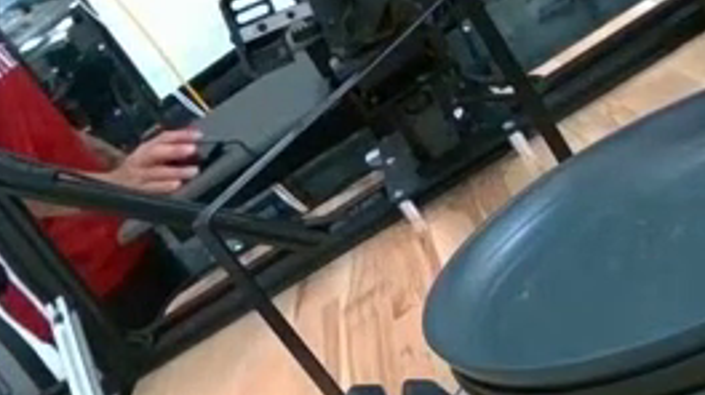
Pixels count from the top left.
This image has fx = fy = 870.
distance camera point 271,241
(in cm) Answer in a sentence.

Point 271,241 sits 78.4 centimeters from the camera.

I'm trying to tell which is farther from the camera, point 132,52 or point 652,52. Answer in a sentence.

Checking point 132,52 against point 652,52, the farther from the camera turns out to be point 132,52.

Point 247,364 is how far from the camera? (in cm) Answer in a sentence.

From where the picture was taken, point 247,364 is about 69.1 centimeters away.

What's the range from the camera to point 698,241? (in cm) Answer in a sentence.

Relative to the camera, point 698,241 sits at a depth of 32.5 centimeters.

which is deeper point 92,86 or point 268,46
Answer in a sentence.

Measured from the camera, the farther of point 92,86 and point 268,46 is point 92,86.

